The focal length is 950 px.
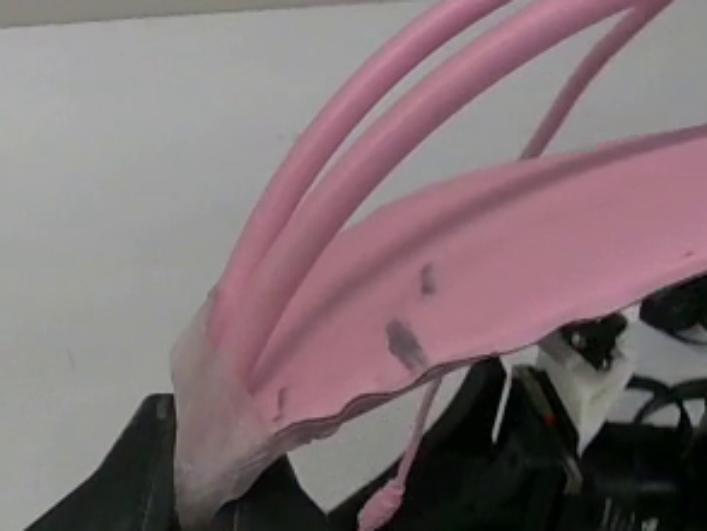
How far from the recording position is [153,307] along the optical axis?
673 mm

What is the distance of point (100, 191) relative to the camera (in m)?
0.716

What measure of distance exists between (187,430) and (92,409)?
0.543m

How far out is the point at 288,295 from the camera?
0.109 meters

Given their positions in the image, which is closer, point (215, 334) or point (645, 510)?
point (215, 334)

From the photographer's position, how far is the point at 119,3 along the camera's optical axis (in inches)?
31.21

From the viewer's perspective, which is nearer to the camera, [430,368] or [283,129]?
[430,368]

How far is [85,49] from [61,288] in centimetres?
23.1

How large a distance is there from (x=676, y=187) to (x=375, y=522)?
1.260 feet

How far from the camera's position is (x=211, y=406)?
0.352ft

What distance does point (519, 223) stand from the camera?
121 millimetres

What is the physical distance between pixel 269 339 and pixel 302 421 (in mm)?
11

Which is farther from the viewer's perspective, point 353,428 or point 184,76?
point 184,76

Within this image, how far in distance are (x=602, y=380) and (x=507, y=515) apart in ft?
0.237

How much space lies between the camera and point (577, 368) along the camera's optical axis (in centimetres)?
41.3

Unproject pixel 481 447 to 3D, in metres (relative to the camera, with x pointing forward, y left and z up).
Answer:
(0.468, -0.061, -0.089)

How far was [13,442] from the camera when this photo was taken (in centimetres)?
60.0

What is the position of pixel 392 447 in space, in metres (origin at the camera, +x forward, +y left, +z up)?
(0.655, -0.026, -0.126)

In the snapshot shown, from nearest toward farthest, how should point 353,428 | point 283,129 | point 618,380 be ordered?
point 618,380, point 353,428, point 283,129

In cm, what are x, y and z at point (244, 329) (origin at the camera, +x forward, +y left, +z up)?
(10.8, 1.3, -0.7)

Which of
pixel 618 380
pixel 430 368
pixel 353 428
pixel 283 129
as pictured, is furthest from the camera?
pixel 283 129

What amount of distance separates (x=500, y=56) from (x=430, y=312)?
0.097 ft

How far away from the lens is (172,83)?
78.5cm
